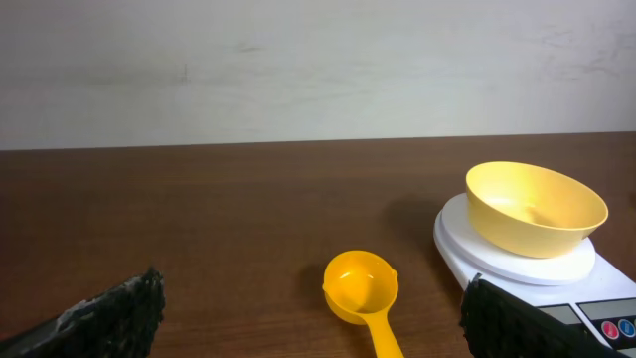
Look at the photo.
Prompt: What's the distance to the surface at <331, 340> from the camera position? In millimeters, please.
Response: 268 millimeters, roughly.

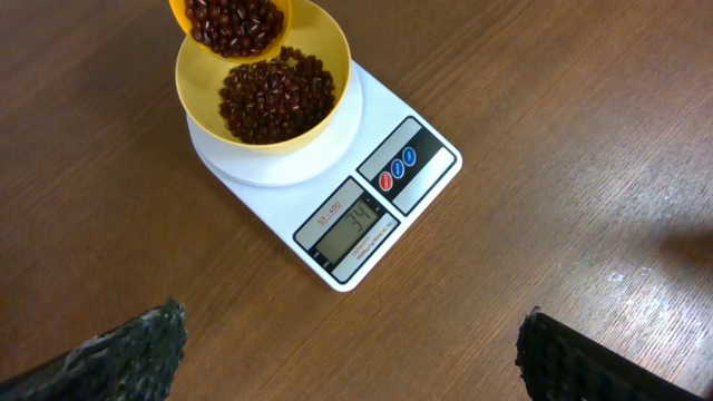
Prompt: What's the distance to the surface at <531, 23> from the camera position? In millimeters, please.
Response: 353 millimeters, roughly.

